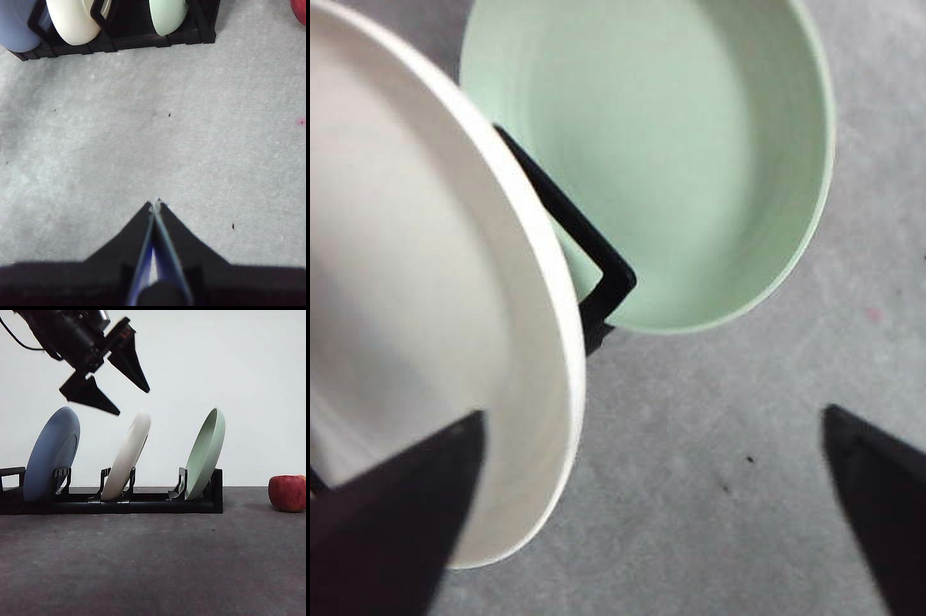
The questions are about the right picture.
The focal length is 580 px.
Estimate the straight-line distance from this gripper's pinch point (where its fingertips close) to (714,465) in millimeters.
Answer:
234

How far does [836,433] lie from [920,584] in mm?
38

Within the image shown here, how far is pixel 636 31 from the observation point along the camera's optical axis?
0.275 m

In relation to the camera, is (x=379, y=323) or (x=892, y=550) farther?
(x=379, y=323)

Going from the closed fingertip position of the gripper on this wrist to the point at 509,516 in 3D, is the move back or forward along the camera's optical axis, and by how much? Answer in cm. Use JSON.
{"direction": "forward", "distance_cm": 7.2}

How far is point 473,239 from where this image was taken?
0.201m

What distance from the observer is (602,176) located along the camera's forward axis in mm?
301

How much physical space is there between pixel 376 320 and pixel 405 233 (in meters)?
0.042

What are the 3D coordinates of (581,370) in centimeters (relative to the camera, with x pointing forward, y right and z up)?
(17.1, -1.1, -1.8)

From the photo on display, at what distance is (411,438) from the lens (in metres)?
0.242

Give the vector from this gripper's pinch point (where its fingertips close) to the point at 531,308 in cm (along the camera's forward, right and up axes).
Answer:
(5.9, -3.6, 3.0)

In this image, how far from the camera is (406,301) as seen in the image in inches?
8.81

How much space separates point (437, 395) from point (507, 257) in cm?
7.7

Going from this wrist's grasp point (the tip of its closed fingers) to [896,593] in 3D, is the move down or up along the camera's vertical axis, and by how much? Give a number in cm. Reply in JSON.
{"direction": "down", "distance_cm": 2.2}

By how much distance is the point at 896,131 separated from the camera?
0.525 meters

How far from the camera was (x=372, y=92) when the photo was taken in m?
0.191

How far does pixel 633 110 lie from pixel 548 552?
0.225 meters

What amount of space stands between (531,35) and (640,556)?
0.893 ft

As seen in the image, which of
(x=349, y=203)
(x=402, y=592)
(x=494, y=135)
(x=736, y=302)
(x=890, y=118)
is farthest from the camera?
(x=890, y=118)

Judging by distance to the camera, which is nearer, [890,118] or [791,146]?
[791,146]

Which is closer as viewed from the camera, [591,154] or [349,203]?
[349,203]

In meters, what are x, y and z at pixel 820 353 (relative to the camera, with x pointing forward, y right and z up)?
(0.400, 0.141, -0.032)

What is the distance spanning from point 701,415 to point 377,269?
207 millimetres

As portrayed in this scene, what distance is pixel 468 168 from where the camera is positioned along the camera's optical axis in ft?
0.577

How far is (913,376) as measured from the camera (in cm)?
41.7

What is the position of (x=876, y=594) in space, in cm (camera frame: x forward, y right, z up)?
(33.9, 15.4, -17.1)

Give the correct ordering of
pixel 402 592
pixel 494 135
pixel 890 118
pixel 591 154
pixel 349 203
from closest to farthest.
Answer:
pixel 402 592
pixel 494 135
pixel 349 203
pixel 591 154
pixel 890 118
